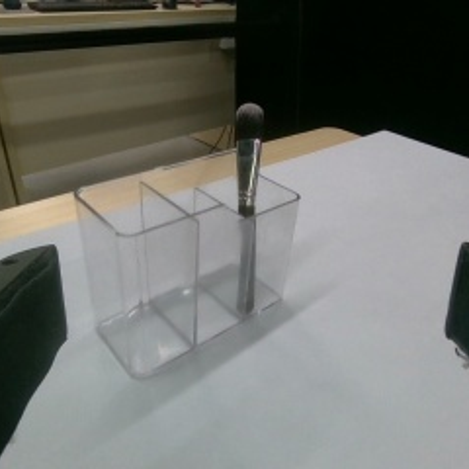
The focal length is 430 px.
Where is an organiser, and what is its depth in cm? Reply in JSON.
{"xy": [188, 260], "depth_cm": 22.9}
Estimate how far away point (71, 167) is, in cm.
164.9
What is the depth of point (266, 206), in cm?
29.0
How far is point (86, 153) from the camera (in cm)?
156.7
